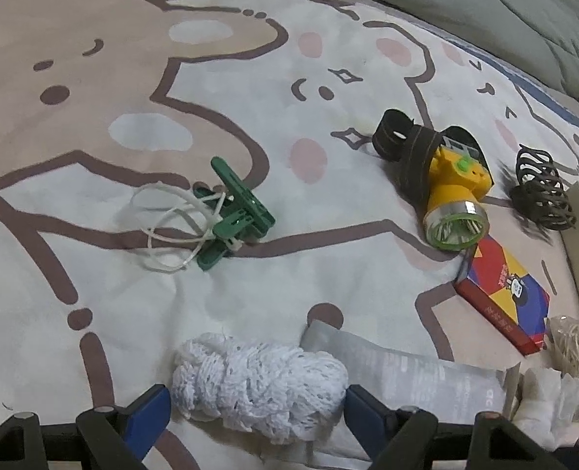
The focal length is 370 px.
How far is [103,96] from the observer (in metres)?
0.253

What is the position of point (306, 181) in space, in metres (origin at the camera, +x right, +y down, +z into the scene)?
(0.012, -0.038, 0.258)

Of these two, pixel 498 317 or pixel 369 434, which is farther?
pixel 498 317

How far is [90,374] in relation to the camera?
6.04 inches

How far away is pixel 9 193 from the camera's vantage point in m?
0.180

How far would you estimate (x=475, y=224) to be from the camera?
9.65 inches

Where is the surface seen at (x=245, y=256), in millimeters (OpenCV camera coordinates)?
(-26, 12, 213)

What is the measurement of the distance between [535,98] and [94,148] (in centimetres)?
62.1

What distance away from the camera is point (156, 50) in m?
0.303

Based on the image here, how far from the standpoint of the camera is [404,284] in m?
0.231

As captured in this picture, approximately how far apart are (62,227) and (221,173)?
9.8 centimetres

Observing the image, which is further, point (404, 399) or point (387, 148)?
point (387, 148)

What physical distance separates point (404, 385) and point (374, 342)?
0.108 ft

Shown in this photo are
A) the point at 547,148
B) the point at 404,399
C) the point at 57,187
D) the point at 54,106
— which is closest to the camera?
the point at 404,399

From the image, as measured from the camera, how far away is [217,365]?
135 mm

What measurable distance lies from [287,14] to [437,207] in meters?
0.290

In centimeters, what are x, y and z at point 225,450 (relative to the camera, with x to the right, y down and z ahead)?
(-3.0, 10.2, 15.2)

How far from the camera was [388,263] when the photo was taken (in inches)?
9.25

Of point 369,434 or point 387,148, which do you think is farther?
point 387,148

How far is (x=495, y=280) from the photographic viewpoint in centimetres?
24.3

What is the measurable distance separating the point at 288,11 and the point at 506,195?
312 mm

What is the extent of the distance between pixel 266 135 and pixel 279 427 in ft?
0.692

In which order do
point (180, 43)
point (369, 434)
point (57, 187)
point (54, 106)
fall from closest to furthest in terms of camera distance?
point (369, 434) < point (57, 187) < point (54, 106) < point (180, 43)
